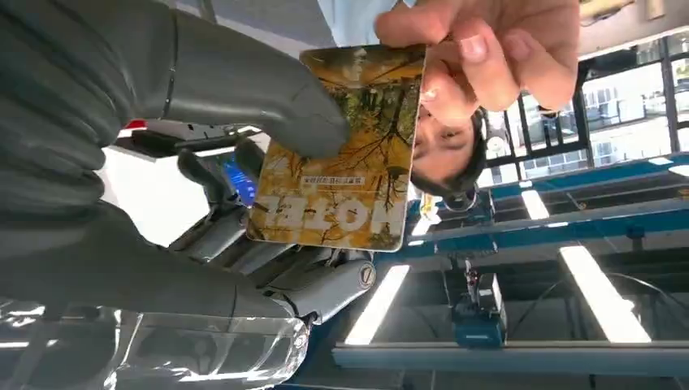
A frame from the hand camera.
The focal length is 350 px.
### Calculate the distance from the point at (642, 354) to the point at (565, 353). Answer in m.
0.290

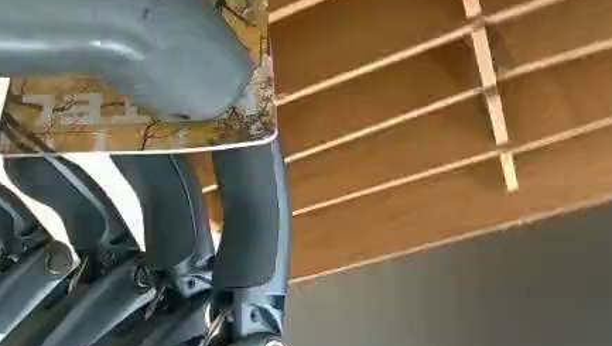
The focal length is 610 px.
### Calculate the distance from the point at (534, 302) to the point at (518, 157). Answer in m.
0.107

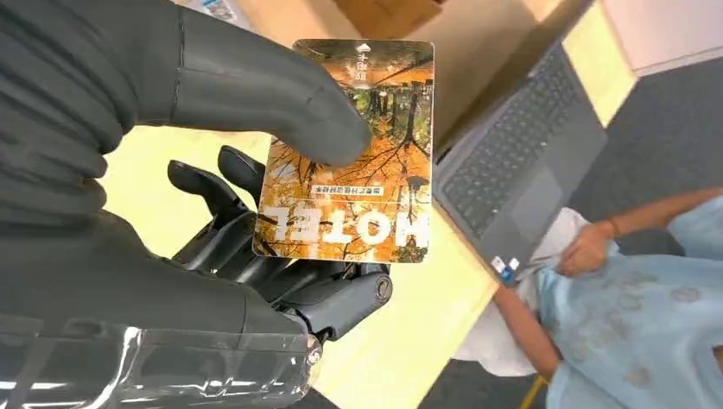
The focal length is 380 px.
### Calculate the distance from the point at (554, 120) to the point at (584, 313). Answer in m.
0.456

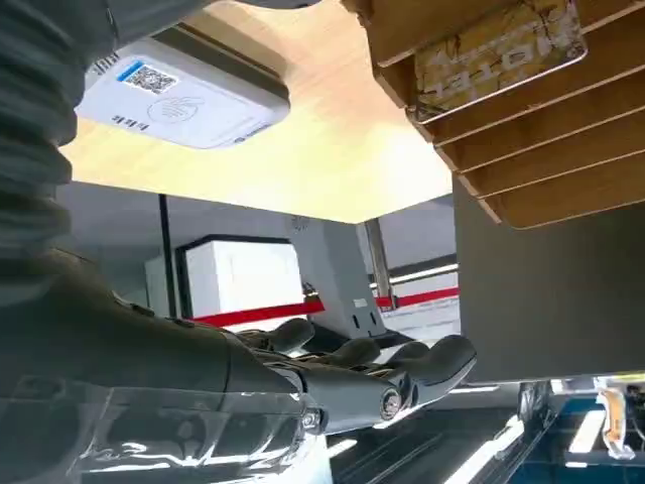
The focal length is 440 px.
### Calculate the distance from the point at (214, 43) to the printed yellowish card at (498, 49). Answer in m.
0.201

